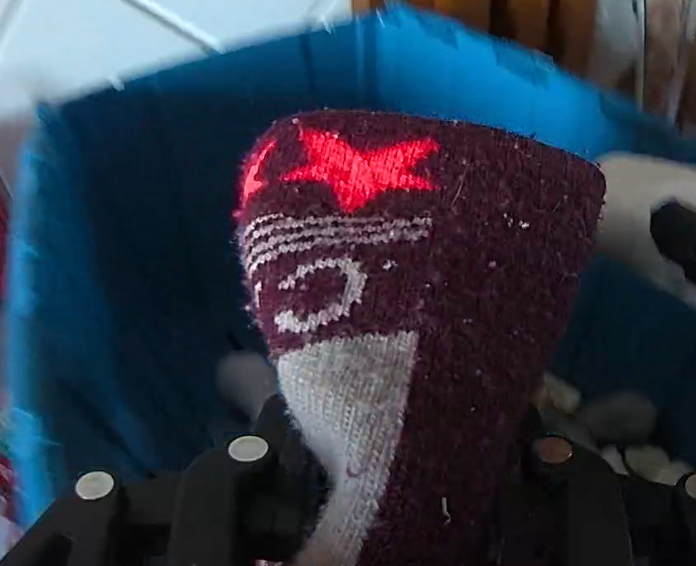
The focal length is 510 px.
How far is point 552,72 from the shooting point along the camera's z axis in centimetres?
34.0

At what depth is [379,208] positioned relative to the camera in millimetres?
95

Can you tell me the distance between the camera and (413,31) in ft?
1.54

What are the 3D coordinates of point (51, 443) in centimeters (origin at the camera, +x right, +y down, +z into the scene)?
(-10.4, 5.9, 15.1)

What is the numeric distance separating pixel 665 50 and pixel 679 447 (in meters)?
0.92

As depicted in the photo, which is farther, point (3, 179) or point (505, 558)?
point (3, 179)

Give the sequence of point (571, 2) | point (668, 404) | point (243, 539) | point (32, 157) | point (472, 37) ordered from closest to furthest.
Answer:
point (243, 539)
point (32, 157)
point (668, 404)
point (472, 37)
point (571, 2)

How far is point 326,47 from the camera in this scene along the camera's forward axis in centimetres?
49.7

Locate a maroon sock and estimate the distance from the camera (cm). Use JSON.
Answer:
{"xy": [422, 293], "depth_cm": 8.5}

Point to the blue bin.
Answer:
(123,244)

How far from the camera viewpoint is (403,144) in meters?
0.10

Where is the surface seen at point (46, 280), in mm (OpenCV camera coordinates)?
(-149, 3, 220)

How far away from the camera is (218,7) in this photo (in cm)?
64.4

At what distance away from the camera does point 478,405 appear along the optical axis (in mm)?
81

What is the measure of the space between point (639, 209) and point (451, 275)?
8.6 cm

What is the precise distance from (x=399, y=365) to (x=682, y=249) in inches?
3.35

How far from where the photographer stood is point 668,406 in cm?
34.0

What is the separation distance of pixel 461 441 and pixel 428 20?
467 mm
